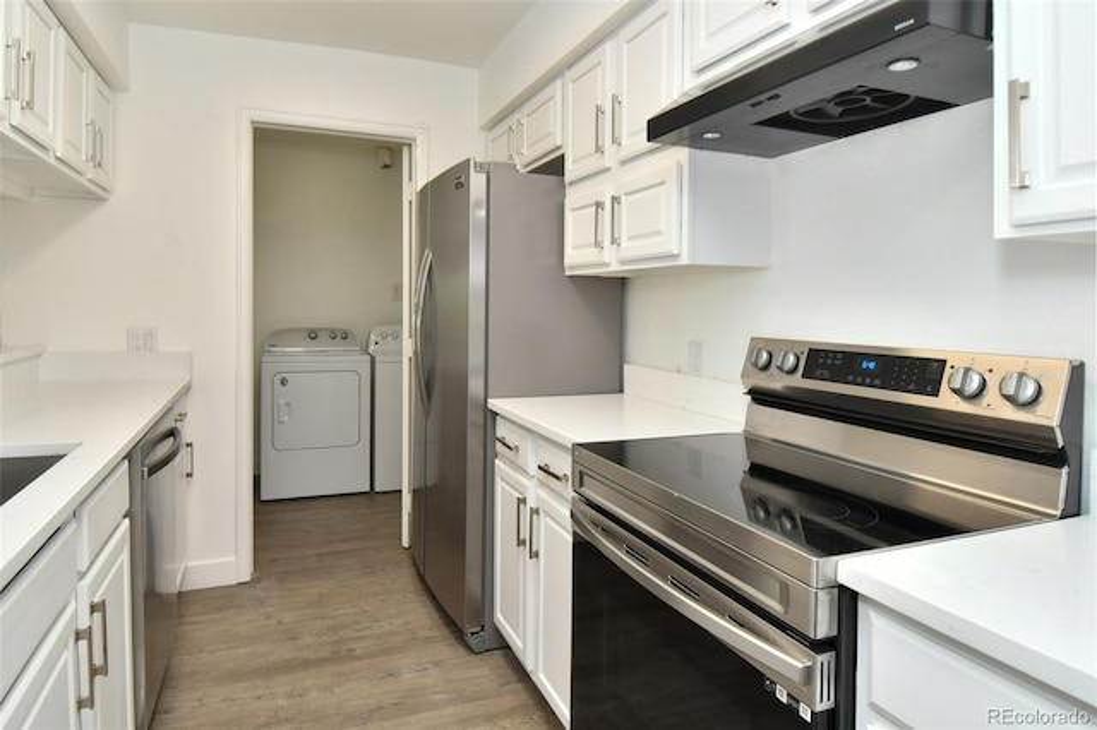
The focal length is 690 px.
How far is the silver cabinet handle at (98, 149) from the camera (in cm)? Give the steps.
Edge pixels: (99, 126), (96, 168)
Real span ≈ 16.0 cm
Span in pixels = sqrt((99 - 96)^2 + (168 - 126)^2) = 42 px
Distance from the camera = focal length * real span / span in pixels = 690 * 16.0 / 42 = 262.9 cm
